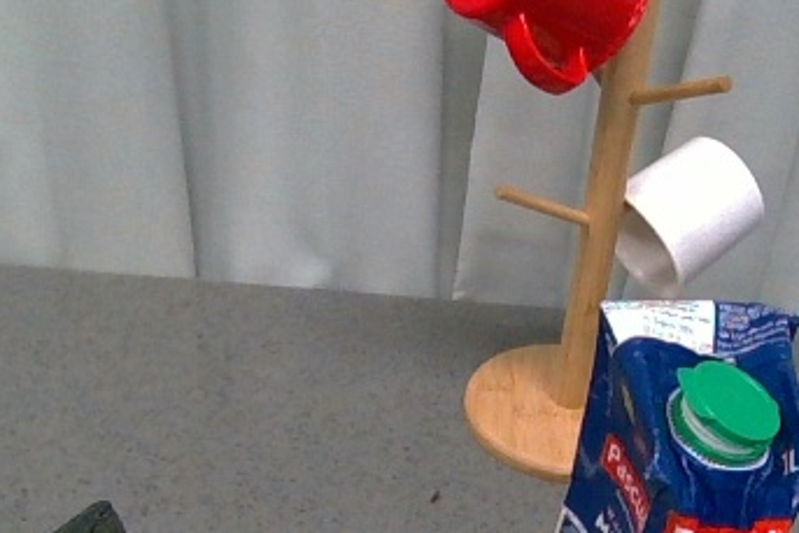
[request] With a close-up lens at one fixed working distance, which of the green cap seen at 725,413 or the cup seen at 693,203 would take more scanning to image completely?
[reply] The cup
[request] With y growing downward, would a filter keeping objects whose y is smaller than the y of the green cap seen at 725,413 keep the cup seen at 693,203?
[reply] Yes
[request] Suppose the image were accidentally flipped top-to-bottom. On which side of centre would the green cap seen at 725,413 then be, right or left?
[reply] Right
[request] Which side of the frame should the arm head for if it wants to avoid the green cap seen at 725,413: left or right?
[reply] Left
[request] If I'm setting the green cap seen at 725,413 down, will it need more room than the cup seen at 693,203?
[reply] No
[request] To tow the cup seen at 693,203 further from the centre of the photo, which side of it should the rope be tied to, left or right?
[reply] Right
